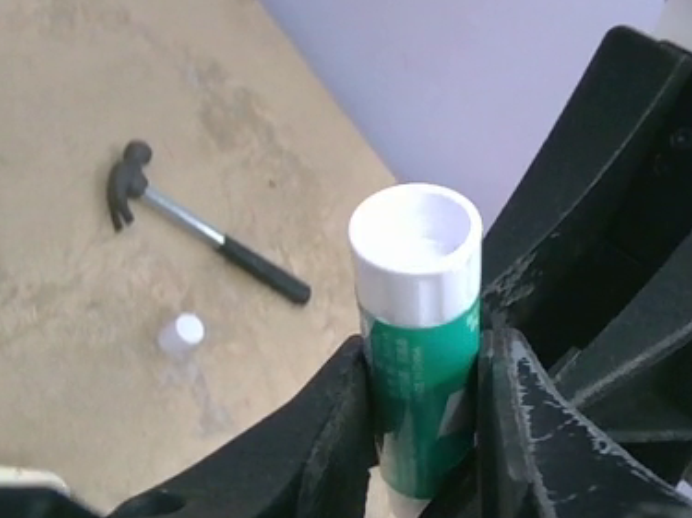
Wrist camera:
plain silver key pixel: No plain silver key in view.
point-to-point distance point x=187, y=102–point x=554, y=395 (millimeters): 566
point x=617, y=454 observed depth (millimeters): 87
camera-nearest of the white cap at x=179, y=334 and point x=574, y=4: white cap at x=179, y=334
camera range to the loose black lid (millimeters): No loose black lid in view.
